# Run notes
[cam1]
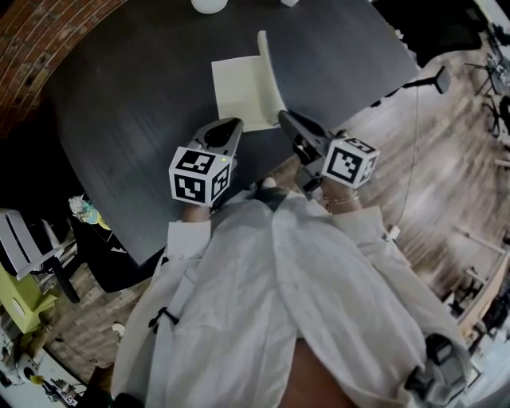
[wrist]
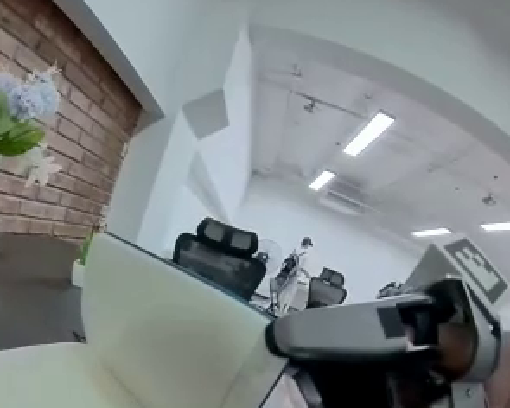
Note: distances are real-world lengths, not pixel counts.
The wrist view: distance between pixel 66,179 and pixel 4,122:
64 centimetres.
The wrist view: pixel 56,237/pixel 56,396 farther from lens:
Pixel 56,237.
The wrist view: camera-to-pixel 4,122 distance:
23 centimetres.
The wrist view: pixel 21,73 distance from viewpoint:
51 centimetres.
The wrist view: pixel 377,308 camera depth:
14 centimetres.
